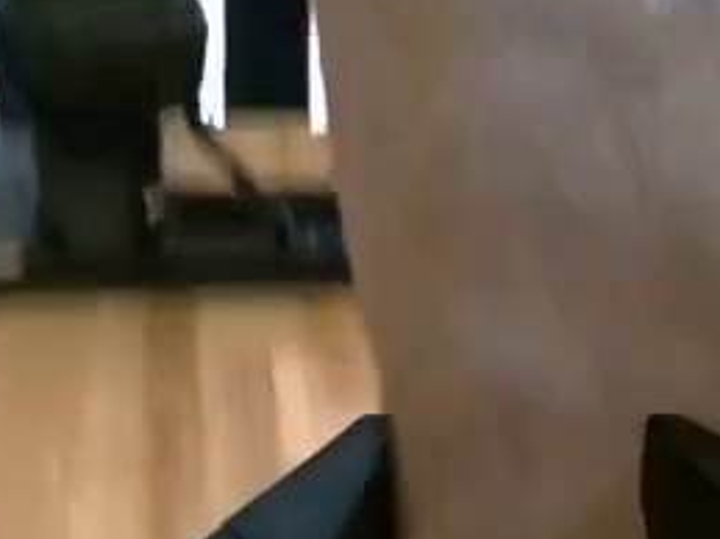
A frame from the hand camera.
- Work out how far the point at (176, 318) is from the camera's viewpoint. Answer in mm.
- 426 mm
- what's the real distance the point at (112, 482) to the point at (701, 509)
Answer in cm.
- 29.8 cm
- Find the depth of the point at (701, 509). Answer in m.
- 0.081 m
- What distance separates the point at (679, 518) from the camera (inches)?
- 3.4 in
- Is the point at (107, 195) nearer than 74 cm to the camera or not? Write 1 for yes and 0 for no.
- 1
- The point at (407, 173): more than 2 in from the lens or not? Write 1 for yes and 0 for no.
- 1
